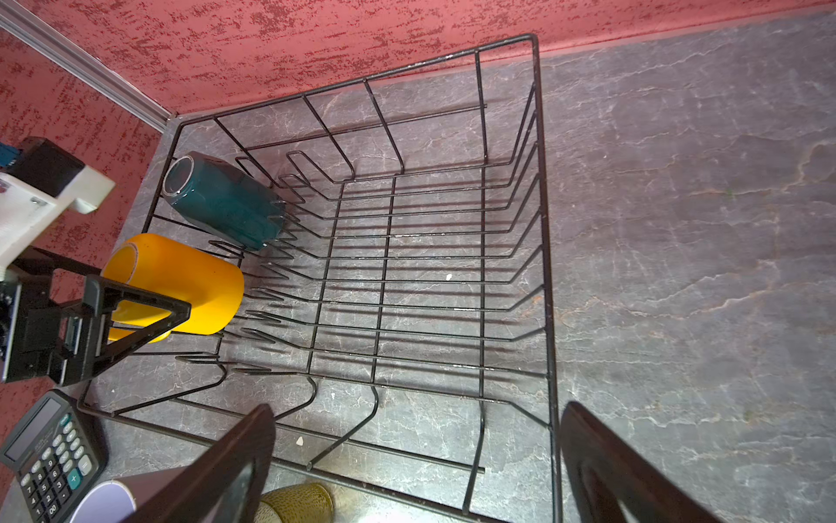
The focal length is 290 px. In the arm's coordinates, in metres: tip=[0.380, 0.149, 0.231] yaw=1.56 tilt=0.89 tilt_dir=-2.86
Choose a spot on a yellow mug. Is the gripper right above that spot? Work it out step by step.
Yellow mug: at (193, 284)
Going straight down, the gripper lands at: (488, 396)
Gap right in the image ≈ -0.263 m
Gap up in the image ≈ 0.091 m
Image right, in the arm's axes = (cos(yaw), sin(yaw)) = (cos(1.56), sin(1.56)) = (0.011, 1.000)
Image up, in the arm's axes = (-sin(yaw), cos(yaw)) = (-1.000, 0.011)
Move = gap right · image right + gap up · image up = -0.263 · (0.011, 1.000) + 0.091 · (-1.000, 0.011) = (-0.094, -0.262) m
Target = tip + move = (0.380, 0.149) + (-0.094, -0.262) = (0.286, -0.113) m
Distance to move = √((-0.094)² + (-0.262)²) = 0.278 m
Lined up (within 0.02 m)? 0.278 ≥ 0.02, so no
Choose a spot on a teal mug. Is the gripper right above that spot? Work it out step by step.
Teal mug: at (227, 203)
Going straight down, the gripper lands at: (488, 396)
Gap right in the image ≈ -0.258 m
Gap up in the image ≈ 0.180 m
Image right, in the arm's axes = (cos(yaw), sin(yaw)) = (cos(1.56), sin(1.56)) = (0.011, 1.000)
Image up, in the arm's axes = (-sin(yaw), cos(yaw)) = (-1.000, 0.011)
Move = gap right · image right + gap up · image up = -0.258 · (0.011, 1.000) + 0.180 · (-1.000, 0.011) = (-0.183, -0.256) m
Target = tip + move = (0.380, 0.149) + (-0.183, -0.256) = (0.197, -0.107) m
Distance to move = √((-0.183)² + (-0.256)²) = 0.315 m
Lined up (within 0.02 m)? 0.315 ≥ 0.02, so no
